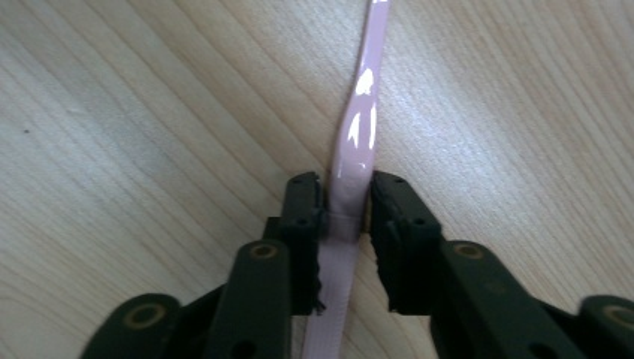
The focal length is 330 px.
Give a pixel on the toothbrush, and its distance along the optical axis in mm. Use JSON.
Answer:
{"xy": [358, 141], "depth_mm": 98}

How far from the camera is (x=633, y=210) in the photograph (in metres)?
0.111

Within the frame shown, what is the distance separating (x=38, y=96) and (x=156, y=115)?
0.038m

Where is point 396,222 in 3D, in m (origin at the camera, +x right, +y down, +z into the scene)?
(0.018, 0.010, 0.074)

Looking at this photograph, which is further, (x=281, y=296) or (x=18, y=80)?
(x=18, y=80)

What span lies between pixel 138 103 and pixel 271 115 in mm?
43

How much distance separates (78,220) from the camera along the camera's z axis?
111 mm

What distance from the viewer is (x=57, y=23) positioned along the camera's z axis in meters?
0.099

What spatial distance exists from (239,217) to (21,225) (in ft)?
0.248

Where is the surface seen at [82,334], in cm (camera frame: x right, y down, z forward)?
(-8.7, 5.8, 12.0)

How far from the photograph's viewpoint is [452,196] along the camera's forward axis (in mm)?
110

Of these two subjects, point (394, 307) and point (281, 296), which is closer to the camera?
point (281, 296)

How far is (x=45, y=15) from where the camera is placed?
0.099 meters

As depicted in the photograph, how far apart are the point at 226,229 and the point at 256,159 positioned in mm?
27

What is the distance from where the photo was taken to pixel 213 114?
0.104 m

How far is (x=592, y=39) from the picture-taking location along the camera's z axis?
100mm

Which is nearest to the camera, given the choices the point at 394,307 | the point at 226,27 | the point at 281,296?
the point at 281,296

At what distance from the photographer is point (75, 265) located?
0.114m
